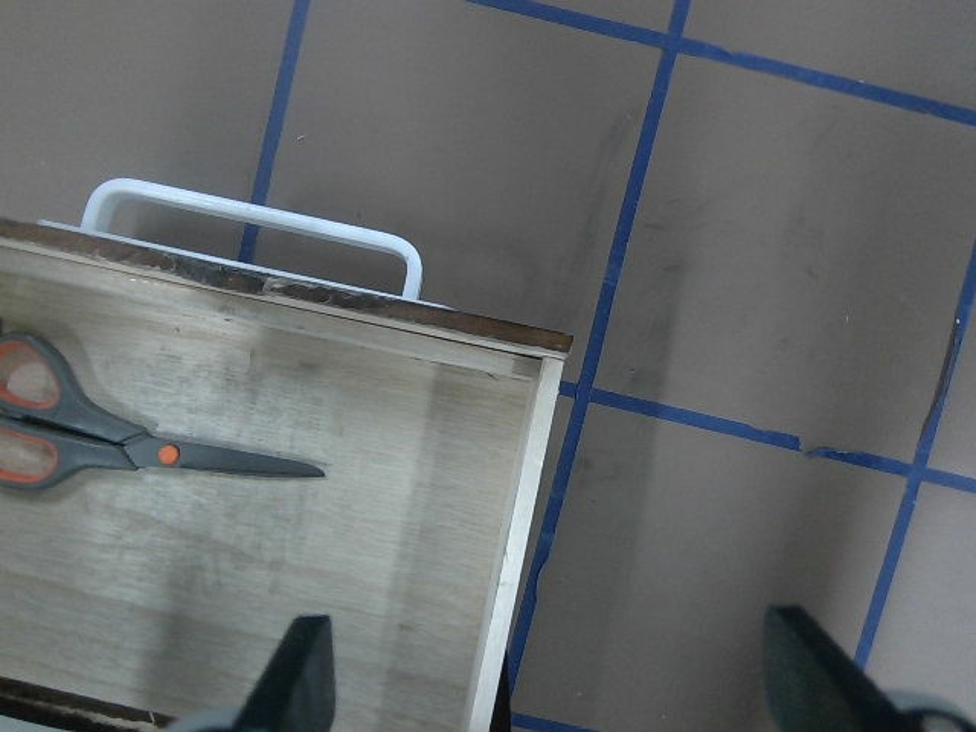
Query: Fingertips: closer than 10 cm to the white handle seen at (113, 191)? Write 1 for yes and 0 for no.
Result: 0
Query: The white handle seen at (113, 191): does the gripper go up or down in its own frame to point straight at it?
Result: up
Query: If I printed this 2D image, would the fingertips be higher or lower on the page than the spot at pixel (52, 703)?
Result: higher
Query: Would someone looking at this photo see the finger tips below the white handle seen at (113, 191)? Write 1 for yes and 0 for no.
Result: 1
